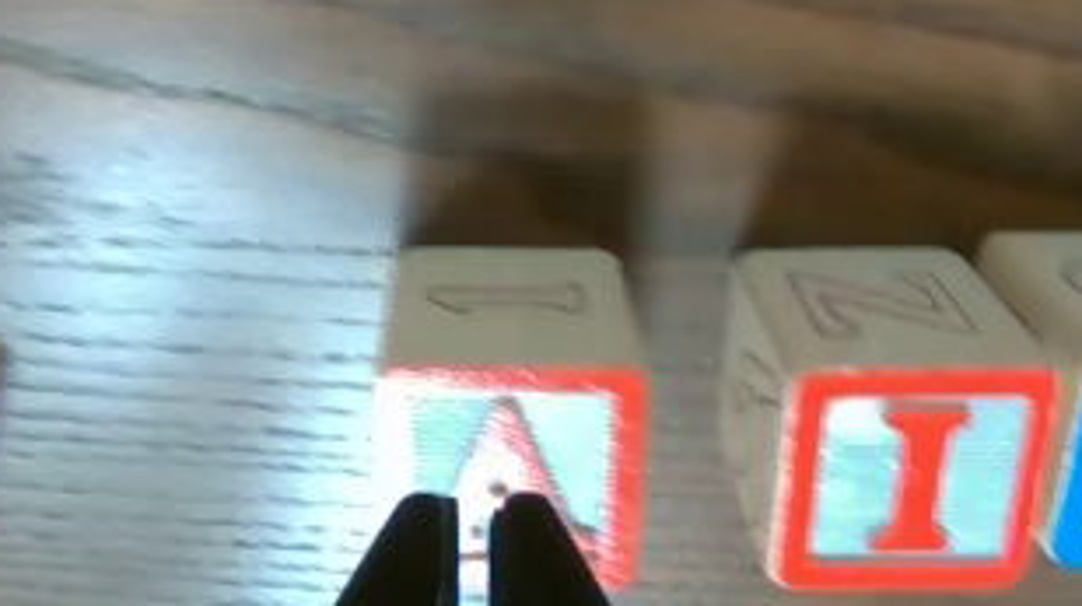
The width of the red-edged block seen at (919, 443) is 3 centimetres.
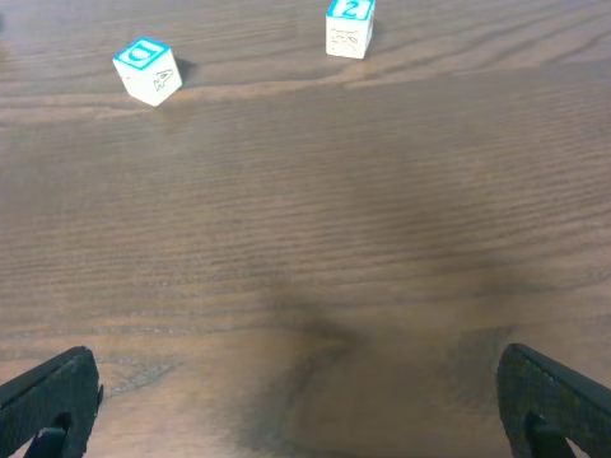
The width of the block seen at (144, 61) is 4 centimetres.
